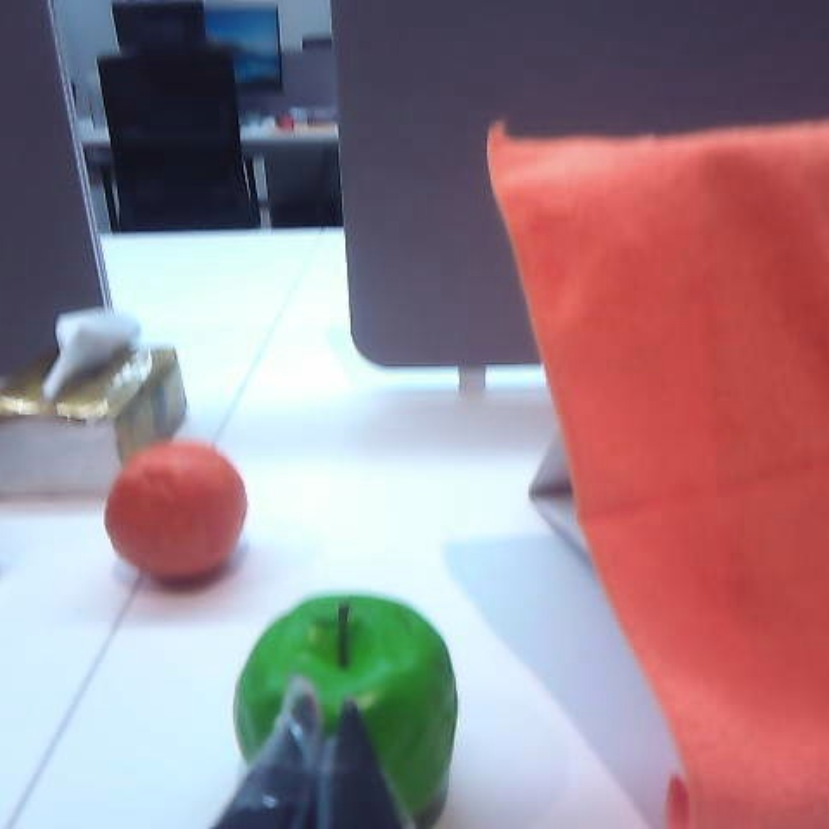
<question>Please work out how wide the orange fruit is.</question>
<answer>2.8 in</answer>
<question>Which object has the greater depth, the tissue box or the orange fruit?</question>
<answer>The tissue box</answer>
<question>Tell me the distance from the camera to the green apple.</question>
<answer>10.8 in</answer>
